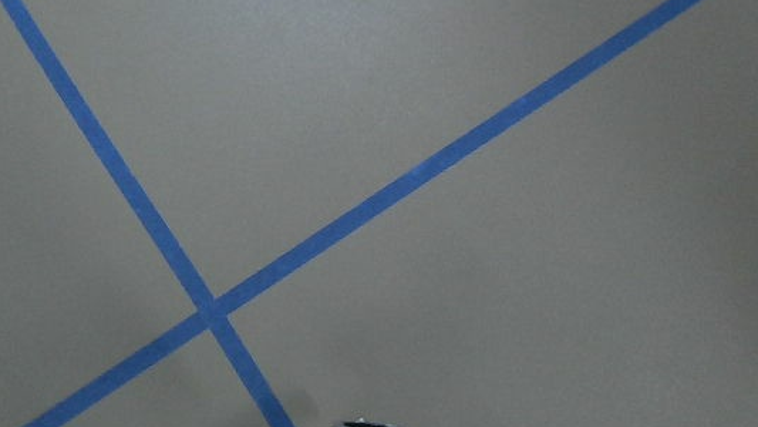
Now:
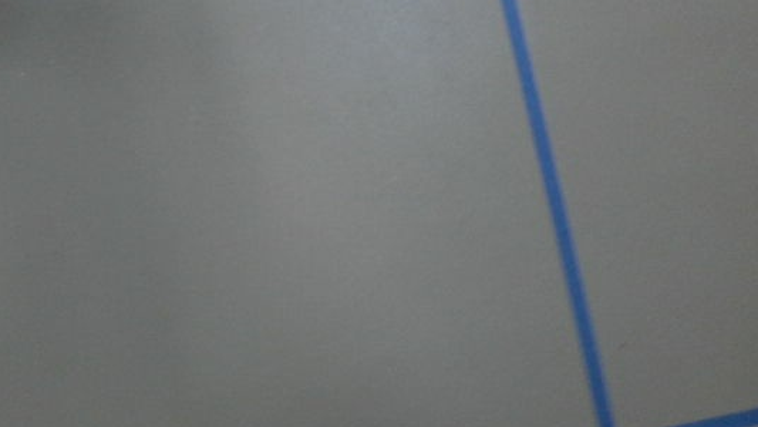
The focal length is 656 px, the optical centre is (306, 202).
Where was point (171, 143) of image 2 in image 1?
out of view
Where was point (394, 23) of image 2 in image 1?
out of view
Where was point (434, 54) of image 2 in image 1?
out of view
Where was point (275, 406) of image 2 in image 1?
out of view
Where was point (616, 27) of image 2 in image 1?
out of view
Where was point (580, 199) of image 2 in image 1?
out of view
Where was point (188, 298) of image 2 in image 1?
out of view
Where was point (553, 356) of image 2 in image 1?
out of view
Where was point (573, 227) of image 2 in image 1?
out of view
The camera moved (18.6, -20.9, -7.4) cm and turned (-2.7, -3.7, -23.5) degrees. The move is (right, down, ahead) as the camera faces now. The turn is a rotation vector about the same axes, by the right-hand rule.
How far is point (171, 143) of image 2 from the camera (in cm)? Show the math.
Match in image 1: out of view, so can't triangulate
Depth by eye ≈ 44.4 cm
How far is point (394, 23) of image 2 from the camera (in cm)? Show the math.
Match in image 1: out of view, so can't triangulate
Depth by eye ≈ 45.3 cm
